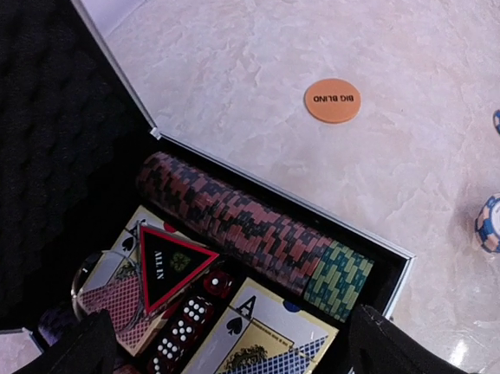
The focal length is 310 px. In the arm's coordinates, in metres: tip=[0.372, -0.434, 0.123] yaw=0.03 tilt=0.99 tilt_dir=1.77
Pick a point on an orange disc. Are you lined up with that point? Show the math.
Orange disc: pixel (333, 99)
Where the gripper would land if lowered vertically: (265, 330)
Error right in the picture ≈ 0.070 m
Error up in the picture ≈ 0.176 m
Picture right, in the arm's axes = (cos(yaw), sin(yaw)) = (cos(0.03), sin(0.03)) = (1.000, 0.030)
Picture up, in the arm's axes = (-sin(yaw), cos(yaw)) = (-0.030, 1.000)
Move = error right × picture right + error up × picture up = 0.070 × (1.000, 0.030) + 0.176 × (-0.030, 1.000) = (0.065, 0.178) m
Target = tip + move = (0.372, -0.434) + (0.065, 0.178) = (0.437, -0.256) m
Length of the move = √(0.065² + 0.178²) = 0.189 m
Lined up (within 0.02 m)? 0.189 ≥ 0.02, so no
